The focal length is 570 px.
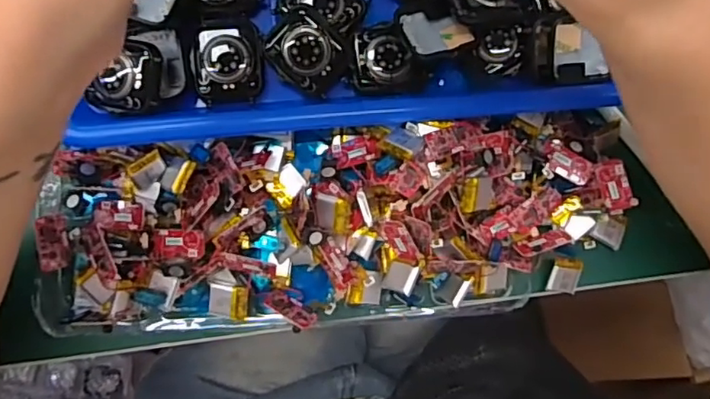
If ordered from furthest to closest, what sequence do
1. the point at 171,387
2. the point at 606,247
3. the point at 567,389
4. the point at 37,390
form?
the point at 37,390, the point at 171,387, the point at 567,389, the point at 606,247

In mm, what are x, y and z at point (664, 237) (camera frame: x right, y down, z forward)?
(180, 22, 330)

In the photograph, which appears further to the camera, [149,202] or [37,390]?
[37,390]

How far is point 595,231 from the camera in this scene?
0.335 meters

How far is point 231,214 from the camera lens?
0.295 meters

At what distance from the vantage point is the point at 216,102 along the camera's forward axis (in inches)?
12.01

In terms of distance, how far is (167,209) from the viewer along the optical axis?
0.997 ft

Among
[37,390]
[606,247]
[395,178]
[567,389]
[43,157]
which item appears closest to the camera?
[43,157]

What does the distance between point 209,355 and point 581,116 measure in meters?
0.334

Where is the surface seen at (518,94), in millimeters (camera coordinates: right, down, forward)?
(92, -59, 317)

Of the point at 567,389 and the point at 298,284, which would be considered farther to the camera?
the point at 567,389

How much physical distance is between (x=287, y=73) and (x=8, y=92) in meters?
0.176

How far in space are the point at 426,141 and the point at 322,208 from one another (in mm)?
65

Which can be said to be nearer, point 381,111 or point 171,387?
point 381,111

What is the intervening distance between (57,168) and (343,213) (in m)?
0.152

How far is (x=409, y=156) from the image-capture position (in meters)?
0.283

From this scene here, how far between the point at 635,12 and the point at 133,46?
0.229 m

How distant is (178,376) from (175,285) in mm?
214

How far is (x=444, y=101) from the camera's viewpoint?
320 millimetres

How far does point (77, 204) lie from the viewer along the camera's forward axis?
29.5 centimetres

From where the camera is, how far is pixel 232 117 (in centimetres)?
30.9

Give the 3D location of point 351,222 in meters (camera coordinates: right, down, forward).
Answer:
(-0.002, 0.012, 0.305)

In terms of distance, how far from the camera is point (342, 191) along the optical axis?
30.4cm
